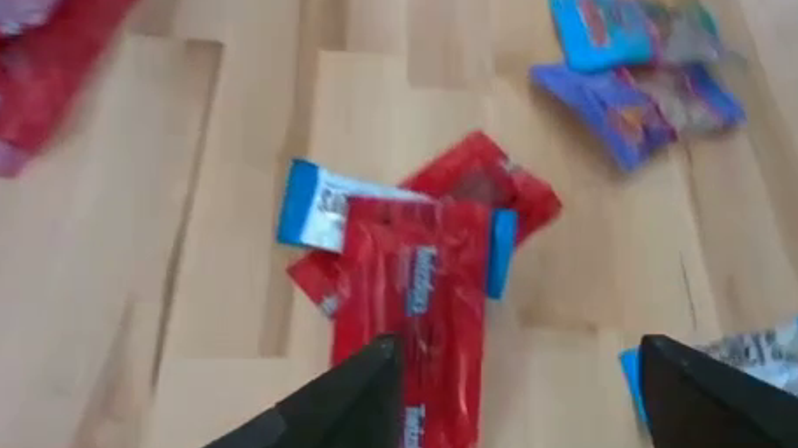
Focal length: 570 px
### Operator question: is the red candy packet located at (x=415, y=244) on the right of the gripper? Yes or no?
No

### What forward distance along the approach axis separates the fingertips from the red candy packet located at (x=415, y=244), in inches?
About 4.0 in.

